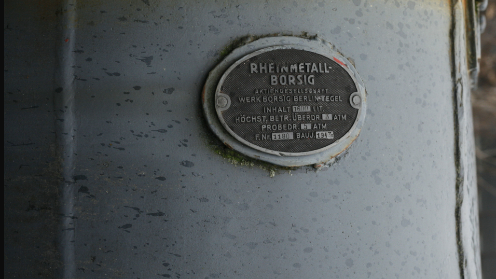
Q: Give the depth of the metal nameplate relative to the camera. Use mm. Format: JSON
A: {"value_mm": 605}
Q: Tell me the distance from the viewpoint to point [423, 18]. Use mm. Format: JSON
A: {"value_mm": 672}
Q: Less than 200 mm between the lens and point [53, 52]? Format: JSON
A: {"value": false}
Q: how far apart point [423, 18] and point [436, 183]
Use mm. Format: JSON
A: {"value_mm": 194}
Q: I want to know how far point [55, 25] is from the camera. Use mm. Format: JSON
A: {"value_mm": 597}
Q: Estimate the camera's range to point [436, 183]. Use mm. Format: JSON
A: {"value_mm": 667}
